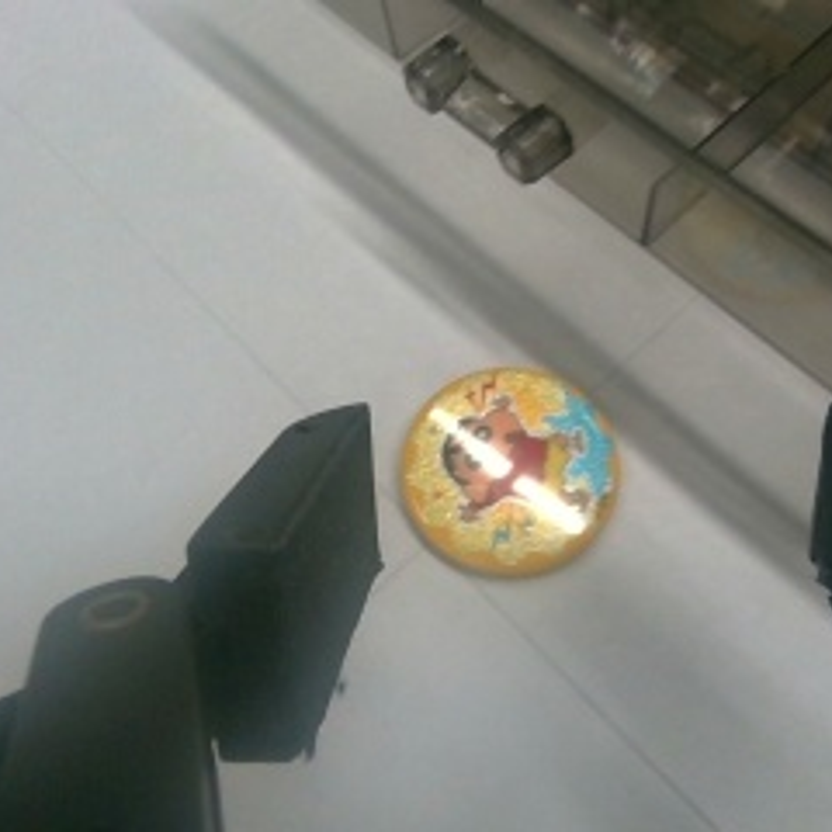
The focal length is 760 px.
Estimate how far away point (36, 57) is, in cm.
20.7
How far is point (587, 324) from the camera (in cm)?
17.4
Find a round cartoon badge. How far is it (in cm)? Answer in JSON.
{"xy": [507, 452], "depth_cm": 15.2}
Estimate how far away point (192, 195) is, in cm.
18.7
